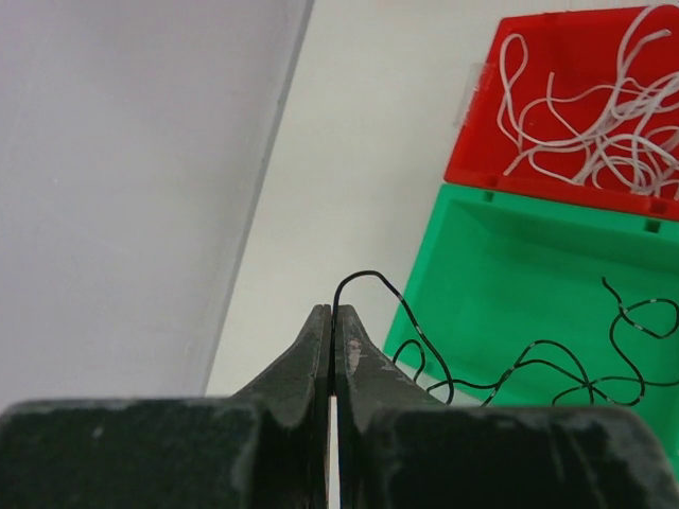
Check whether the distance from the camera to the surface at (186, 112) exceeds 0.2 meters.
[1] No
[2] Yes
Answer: 2
